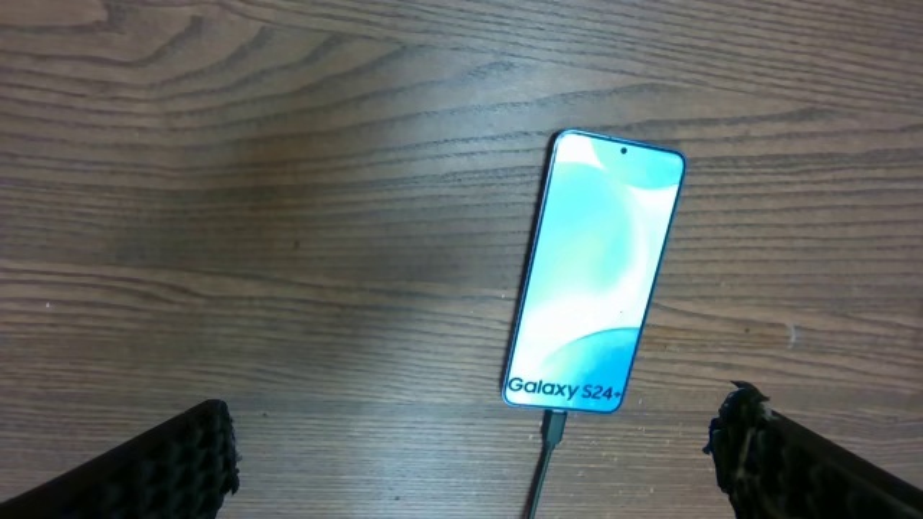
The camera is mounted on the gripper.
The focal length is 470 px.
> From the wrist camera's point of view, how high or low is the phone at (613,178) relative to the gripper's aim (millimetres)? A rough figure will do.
3 millimetres up
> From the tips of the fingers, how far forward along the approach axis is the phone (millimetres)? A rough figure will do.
approximately 171 millimetres
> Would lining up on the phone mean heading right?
yes
